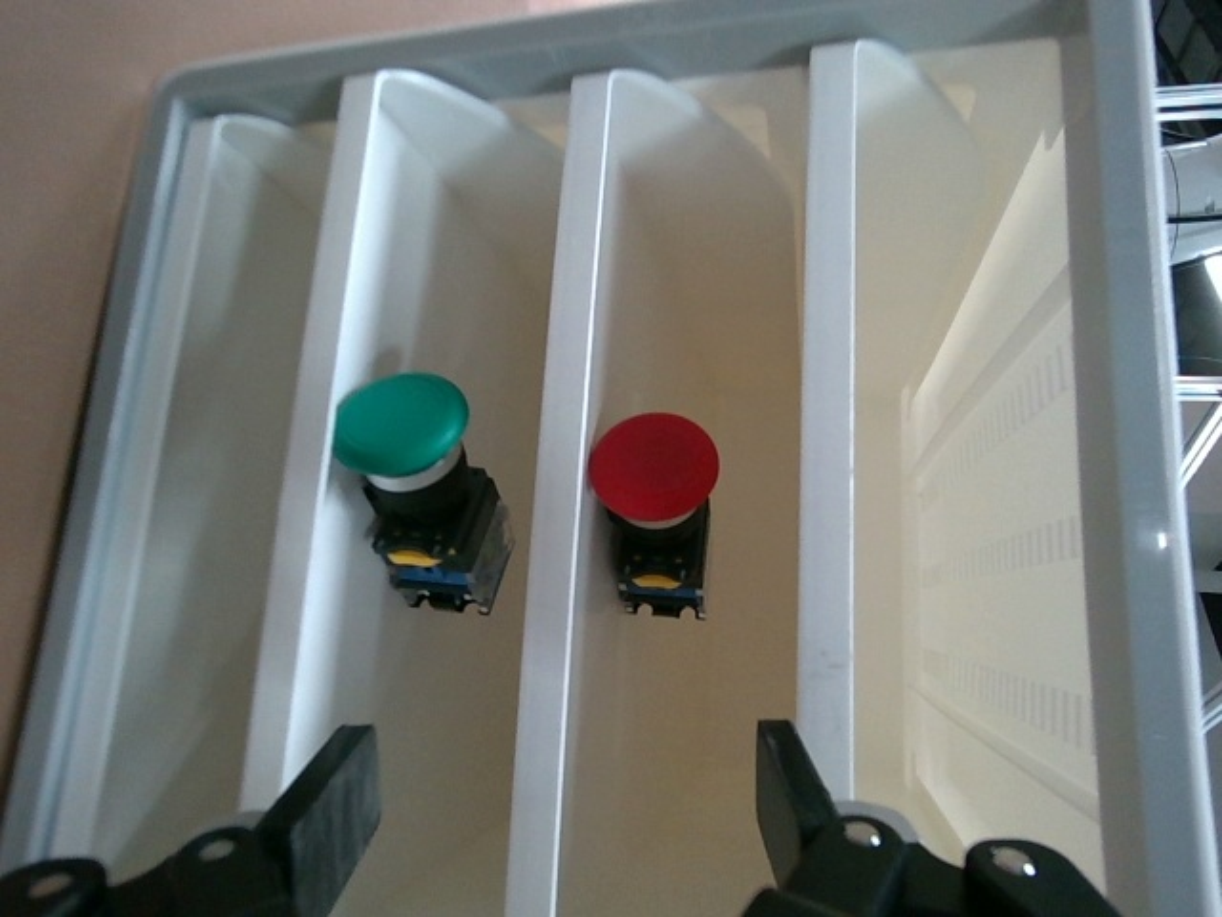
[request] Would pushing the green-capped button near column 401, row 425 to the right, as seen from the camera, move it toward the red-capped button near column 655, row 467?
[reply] Yes
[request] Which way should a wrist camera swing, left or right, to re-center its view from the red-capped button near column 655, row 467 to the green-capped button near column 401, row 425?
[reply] Left
